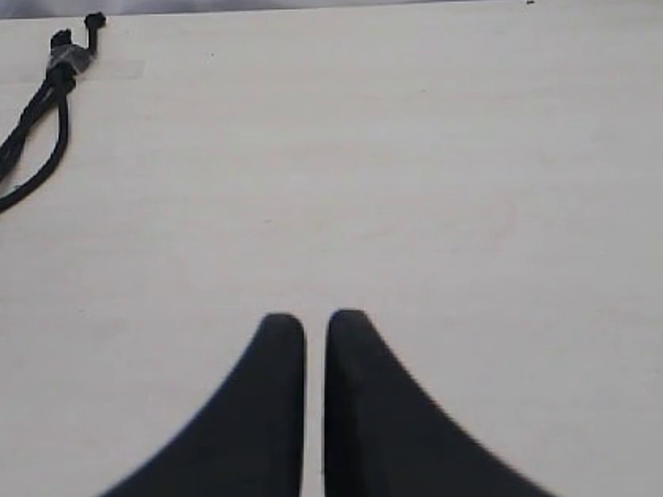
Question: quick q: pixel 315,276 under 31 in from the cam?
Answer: Yes

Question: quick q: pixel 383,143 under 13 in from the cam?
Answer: No

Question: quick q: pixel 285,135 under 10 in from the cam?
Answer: No

